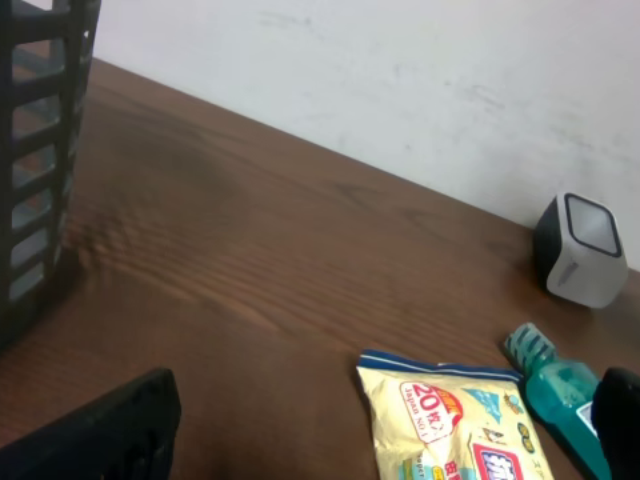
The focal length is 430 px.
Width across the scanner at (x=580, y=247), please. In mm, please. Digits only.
118
